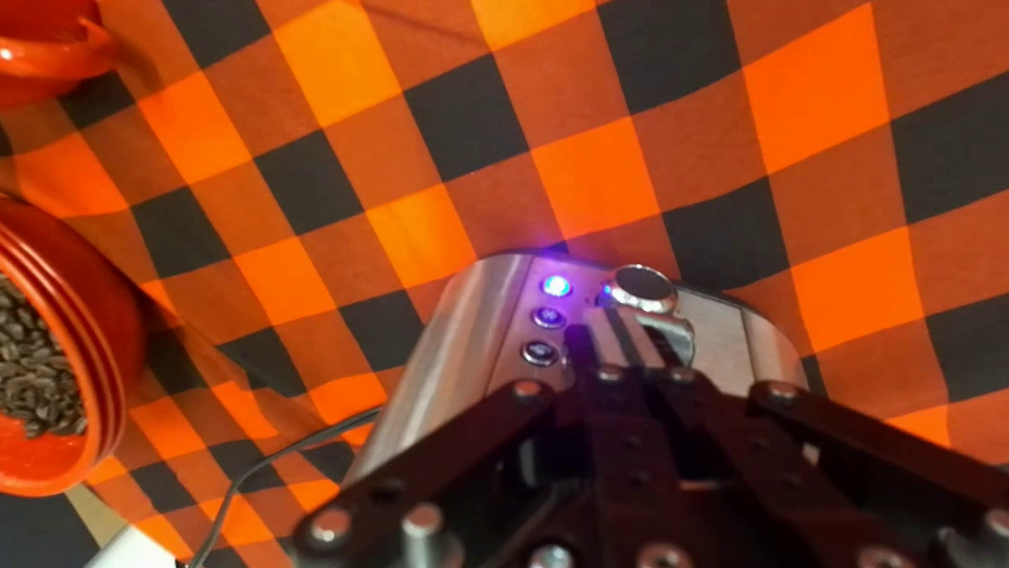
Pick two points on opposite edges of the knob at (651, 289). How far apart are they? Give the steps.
Real size ≈ 2.3 cm
Edges: (607, 280), (676, 295)
Size in the image = √((676 − 607)² + (295 − 280)²) = 71 px
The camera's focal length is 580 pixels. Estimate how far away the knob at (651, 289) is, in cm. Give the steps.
Distance from the camera = focal length × real size / size in the image = 580 × 2.3 / 71 = 18.8 cm
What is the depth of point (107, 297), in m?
0.274
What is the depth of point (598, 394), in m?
0.122
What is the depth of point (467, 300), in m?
0.209
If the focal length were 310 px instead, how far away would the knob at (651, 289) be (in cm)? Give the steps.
Distance from the camera = focal length × real size / size in the image = 310 × 2.3 / 71 = 10.0 cm
